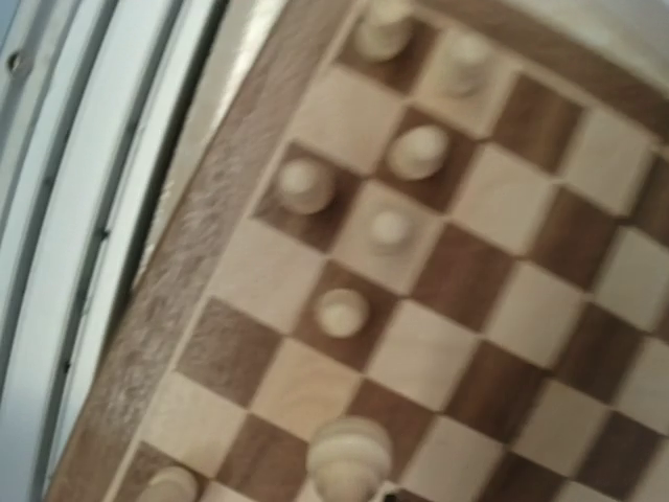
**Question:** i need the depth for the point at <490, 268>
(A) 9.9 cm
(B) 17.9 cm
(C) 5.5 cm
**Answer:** (B)

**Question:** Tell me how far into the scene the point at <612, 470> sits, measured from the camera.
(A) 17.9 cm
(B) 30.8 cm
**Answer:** (A)

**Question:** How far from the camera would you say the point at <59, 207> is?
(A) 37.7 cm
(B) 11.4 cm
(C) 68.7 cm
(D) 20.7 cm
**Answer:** (D)

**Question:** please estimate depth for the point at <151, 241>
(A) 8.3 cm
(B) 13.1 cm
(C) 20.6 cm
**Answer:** (C)

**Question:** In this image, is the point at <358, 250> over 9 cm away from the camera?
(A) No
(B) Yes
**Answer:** (B)

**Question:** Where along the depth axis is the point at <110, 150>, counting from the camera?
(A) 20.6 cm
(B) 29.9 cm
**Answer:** (A)

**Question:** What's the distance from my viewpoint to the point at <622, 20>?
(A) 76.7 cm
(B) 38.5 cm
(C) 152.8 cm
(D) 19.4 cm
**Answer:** (D)

